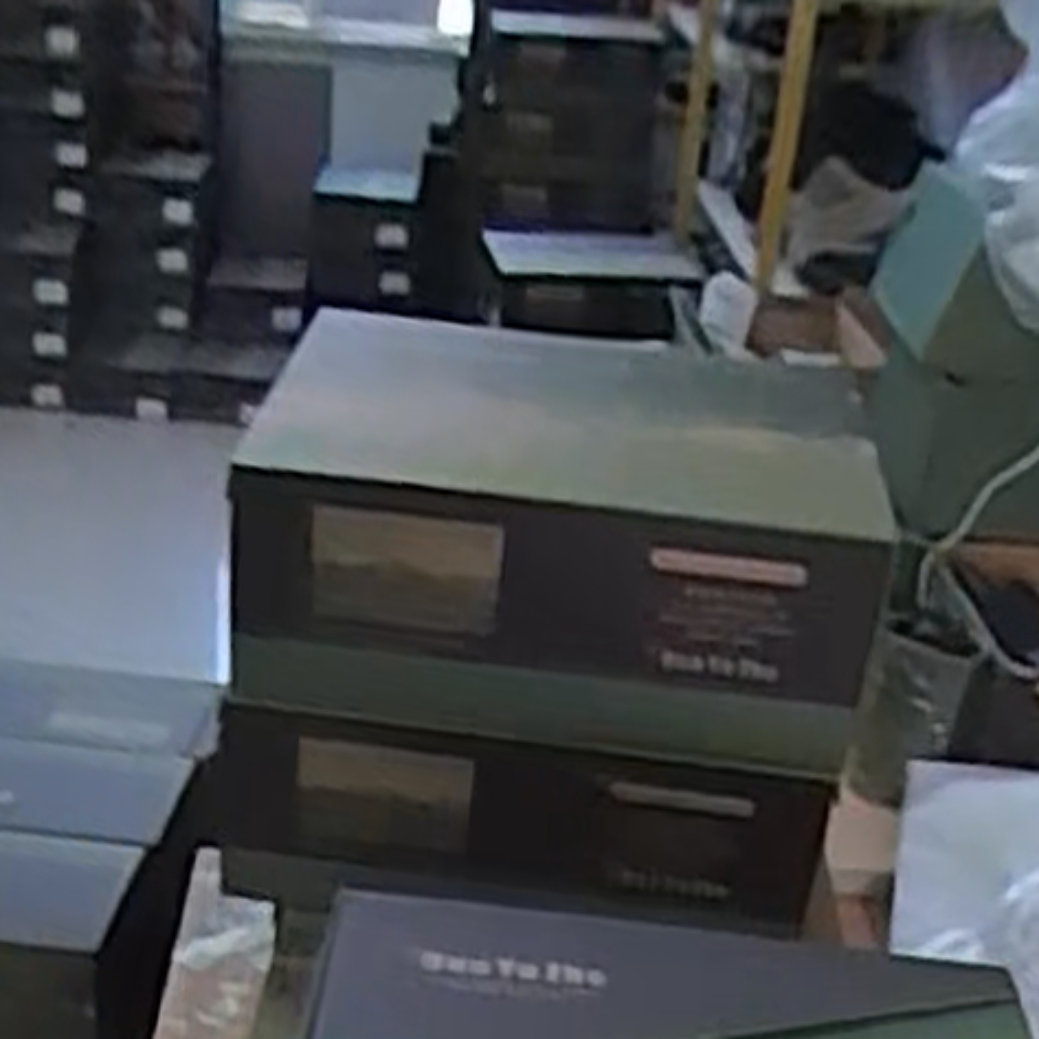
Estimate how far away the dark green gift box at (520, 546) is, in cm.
97.7
